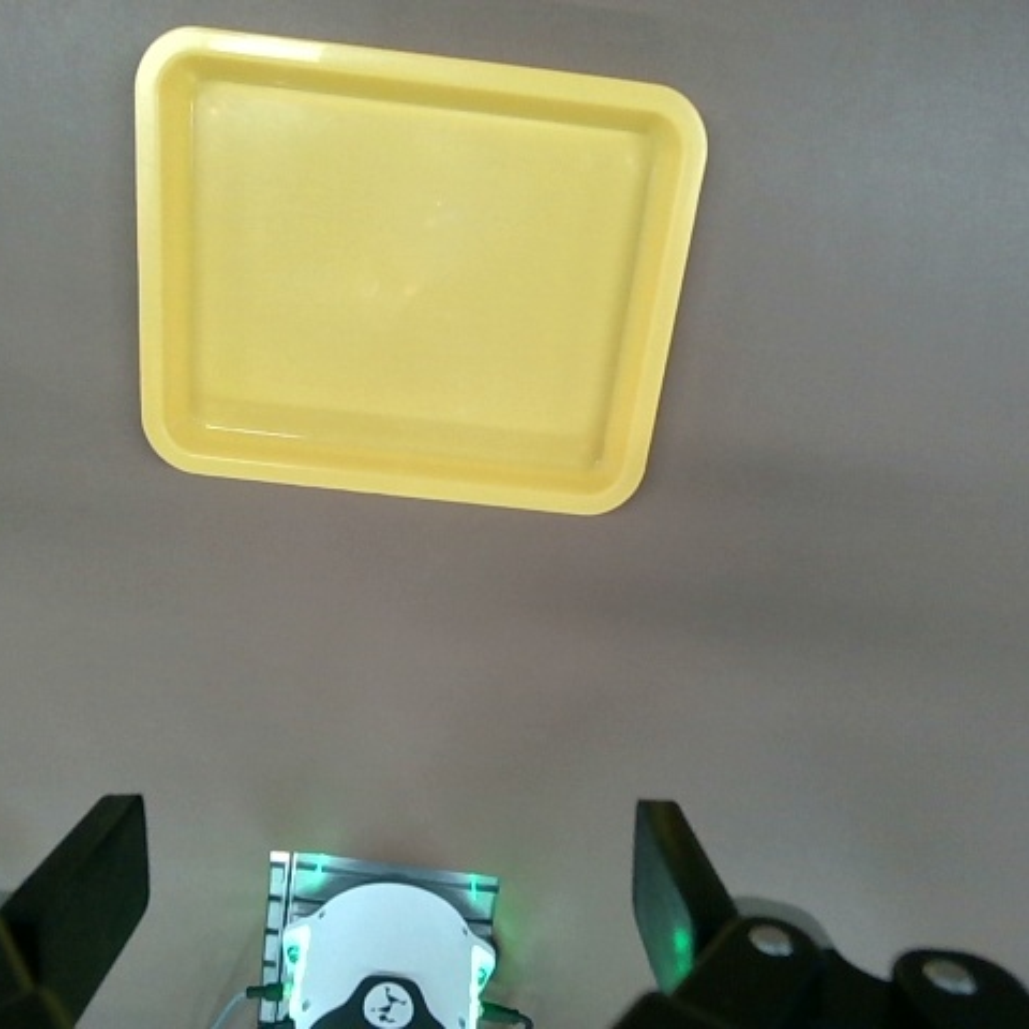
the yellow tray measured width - 33.5 centimetres
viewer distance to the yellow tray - 53.3 centimetres
